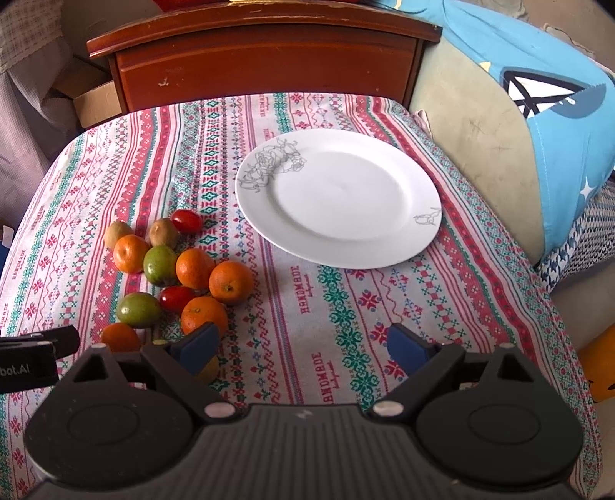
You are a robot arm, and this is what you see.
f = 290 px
Between the spot at pixel (423, 126) and the spot at pixel (118, 299), the one lying at greater depth is the spot at pixel (423, 126).
Between the empty white plate near (338, 198) and the spot at pixel (140, 270), the one lying at greater depth is the empty white plate near (338, 198).
Between the spot at pixel (211, 299) and the dark wooden cabinet near (265, 57), the one lying at greater depth is the dark wooden cabinet near (265, 57).
Between the spot at pixel (245, 67) and the spot at pixel (83, 358), the one lying at greater depth is the spot at pixel (245, 67).
The scene depth at the spot at pixel (512, 385) is 5.5 centimeters.
